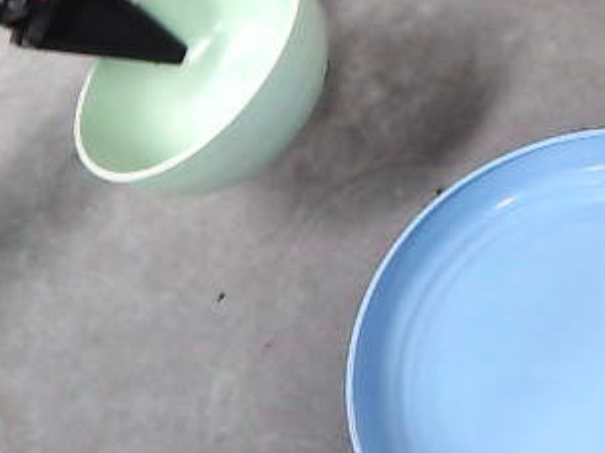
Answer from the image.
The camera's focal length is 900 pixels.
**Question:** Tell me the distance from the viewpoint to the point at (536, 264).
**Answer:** 37.9 cm.

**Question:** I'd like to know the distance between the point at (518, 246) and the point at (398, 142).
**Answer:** 9.6 cm.

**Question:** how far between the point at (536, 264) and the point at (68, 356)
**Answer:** 24.6 cm.

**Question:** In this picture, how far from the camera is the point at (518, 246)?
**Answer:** 38.6 cm.

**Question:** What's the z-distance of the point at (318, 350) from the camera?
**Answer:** 41.2 cm.

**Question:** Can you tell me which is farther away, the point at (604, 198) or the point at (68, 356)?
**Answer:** The point at (68, 356).

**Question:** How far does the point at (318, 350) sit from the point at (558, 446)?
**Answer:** 11.6 cm.

